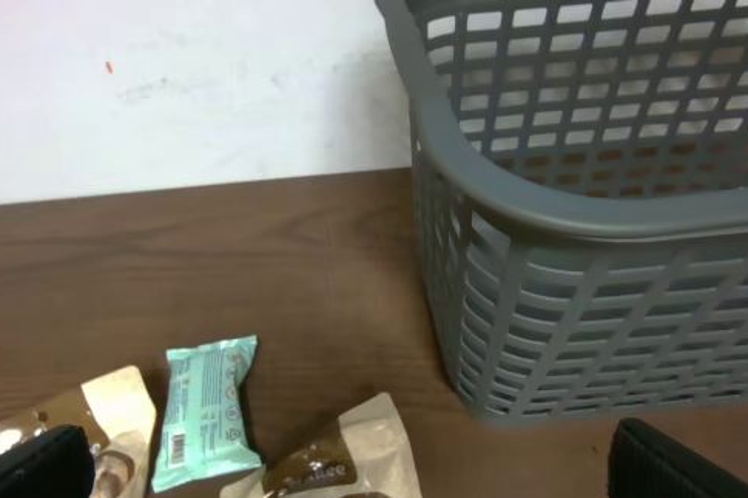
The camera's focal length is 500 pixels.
> Estimate the distance between the fingertips and the teal packet. [centimeters]
32.6 cm.
